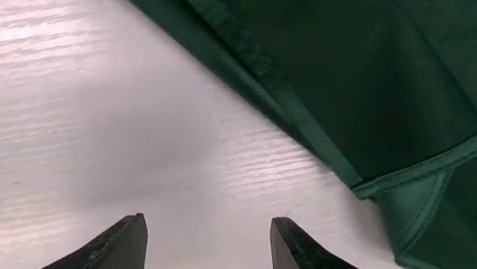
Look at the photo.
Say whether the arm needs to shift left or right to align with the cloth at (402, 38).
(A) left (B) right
(B) right
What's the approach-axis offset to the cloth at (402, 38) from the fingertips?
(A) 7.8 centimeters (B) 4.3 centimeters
(A) 7.8 centimeters
